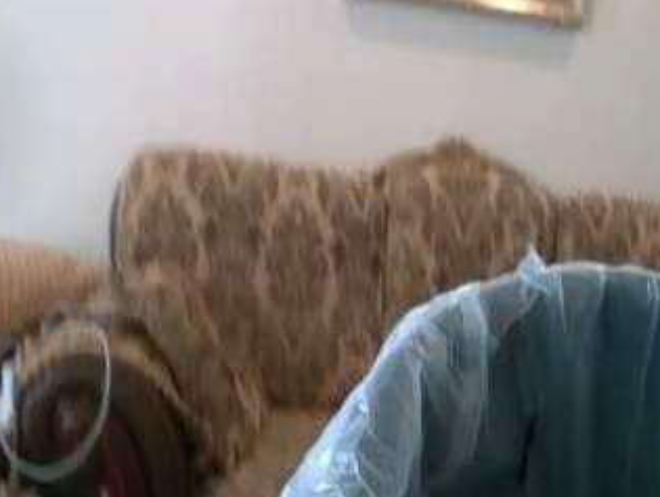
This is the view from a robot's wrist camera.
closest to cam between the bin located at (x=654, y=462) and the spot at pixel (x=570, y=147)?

Should be the bin located at (x=654, y=462).

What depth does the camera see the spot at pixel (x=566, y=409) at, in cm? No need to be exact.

Close to 26 centimetres.

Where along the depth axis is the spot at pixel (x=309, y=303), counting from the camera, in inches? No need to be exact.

Maybe 75 inches.

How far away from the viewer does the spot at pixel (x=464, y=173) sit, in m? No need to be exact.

Around 2.09 metres.

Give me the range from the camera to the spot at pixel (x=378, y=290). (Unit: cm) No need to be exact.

Looks like 197 centimetres.

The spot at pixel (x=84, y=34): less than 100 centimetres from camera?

No.

